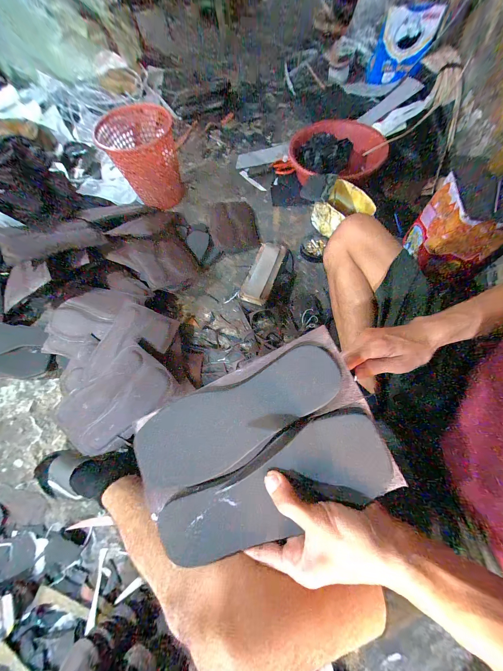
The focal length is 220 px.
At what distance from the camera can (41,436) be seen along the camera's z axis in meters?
0.58

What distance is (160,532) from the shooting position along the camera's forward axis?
233 mm

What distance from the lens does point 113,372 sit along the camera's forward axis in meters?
0.53

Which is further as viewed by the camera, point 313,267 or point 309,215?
point 309,215

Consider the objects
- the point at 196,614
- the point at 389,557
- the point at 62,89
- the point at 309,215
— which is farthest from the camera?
the point at 62,89

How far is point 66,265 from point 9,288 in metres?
0.17

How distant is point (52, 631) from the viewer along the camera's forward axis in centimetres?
45.6

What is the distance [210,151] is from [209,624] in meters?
1.39

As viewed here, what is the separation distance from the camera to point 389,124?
0.81 m

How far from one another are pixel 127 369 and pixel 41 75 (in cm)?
169.1

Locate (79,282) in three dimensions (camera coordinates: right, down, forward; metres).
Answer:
(-0.515, -0.157, 0.657)

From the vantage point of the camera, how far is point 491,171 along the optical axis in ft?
1.65

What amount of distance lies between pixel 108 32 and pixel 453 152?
1.95m

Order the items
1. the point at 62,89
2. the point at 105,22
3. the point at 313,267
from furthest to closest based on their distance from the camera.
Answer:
the point at 105,22 > the point at 62,89 > the point at 313,267

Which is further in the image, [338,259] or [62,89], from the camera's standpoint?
[62,89]

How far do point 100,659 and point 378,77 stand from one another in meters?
1.94

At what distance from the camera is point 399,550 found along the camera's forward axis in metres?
0.18

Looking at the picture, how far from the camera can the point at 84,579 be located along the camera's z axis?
19.22 inches

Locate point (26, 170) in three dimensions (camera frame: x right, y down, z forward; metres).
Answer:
(-0.728, -0.533, 0.708)

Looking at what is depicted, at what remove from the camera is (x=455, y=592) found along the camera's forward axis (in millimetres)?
175

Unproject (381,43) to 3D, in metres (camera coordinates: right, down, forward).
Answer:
(0.539, -1.205, 0.907)

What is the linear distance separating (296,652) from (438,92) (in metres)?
1.38

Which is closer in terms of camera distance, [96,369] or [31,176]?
[96,369]
